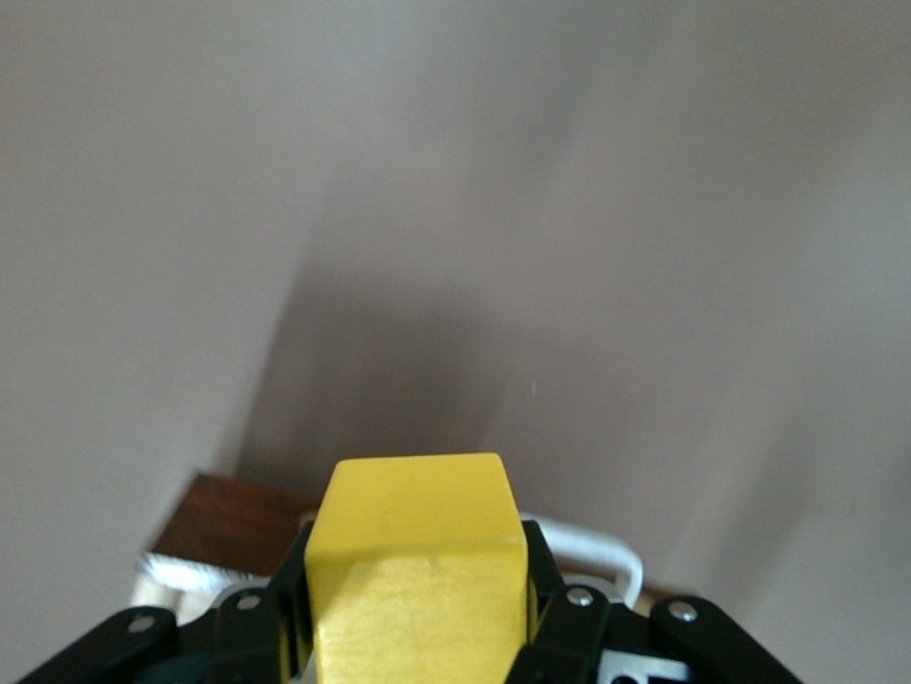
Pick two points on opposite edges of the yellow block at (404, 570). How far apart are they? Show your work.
Actual size ≈ 4.8 cm
Edges: (308, 573), (526, 567)
Size in the image = √((526 − 308)² + (573 − 567)²) = 218 px
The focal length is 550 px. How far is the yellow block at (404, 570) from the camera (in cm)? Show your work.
Distance = focal length × actual size ÷ size in the image = 550 × 4.8 ÷ 218 = 12.1 cm
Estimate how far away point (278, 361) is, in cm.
38.3
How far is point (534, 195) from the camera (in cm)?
37.7
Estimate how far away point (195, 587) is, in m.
0.224
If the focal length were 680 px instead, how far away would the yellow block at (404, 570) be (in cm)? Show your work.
Distance = focal length × actual size ÷ size in the image = 680 × 4.8 ÷ 218 = 15.0 cm
